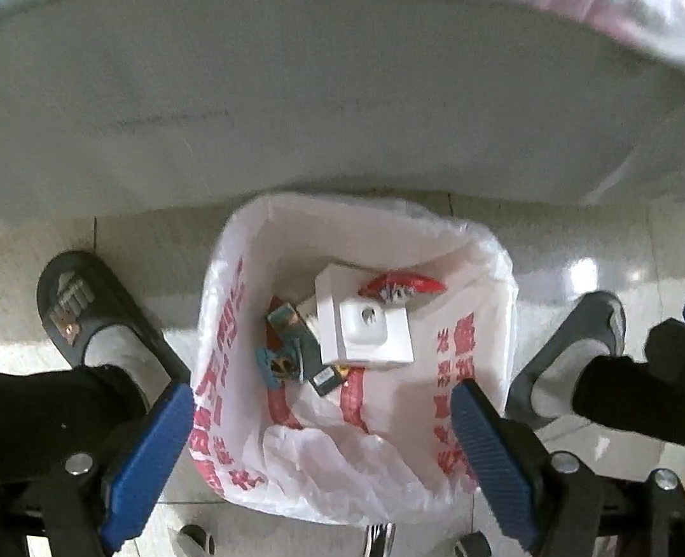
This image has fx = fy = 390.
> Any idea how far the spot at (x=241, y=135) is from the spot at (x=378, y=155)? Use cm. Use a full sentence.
As the crow flies, the spot at (x=241, y=135) to the spot at (x=378, y=155) is 8.2 centimetres.
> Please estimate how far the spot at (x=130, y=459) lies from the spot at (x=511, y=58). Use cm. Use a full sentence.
In the real scene, the spot at (x=130, y=459) and the spot at (x=511, y=58) are separated by 17.1 centimetres, point to point.
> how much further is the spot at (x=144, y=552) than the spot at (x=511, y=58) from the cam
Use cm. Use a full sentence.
The depth offset of the spot at (x=144, y=552) relative to the spot at (x=511, y=58) is 27.5 centimetres.
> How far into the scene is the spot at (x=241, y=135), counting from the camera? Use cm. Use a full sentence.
From the viewpoint of this photo, the spot at (x=241, y=135) is 17.0 centimetres away.
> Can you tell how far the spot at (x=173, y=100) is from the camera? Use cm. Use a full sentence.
The photo places the spot at (x=173, y=100) at a depth of 12.7 centimetres.
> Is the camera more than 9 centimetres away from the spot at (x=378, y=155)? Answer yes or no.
Yes
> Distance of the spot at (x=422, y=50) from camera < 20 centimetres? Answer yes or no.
Yes
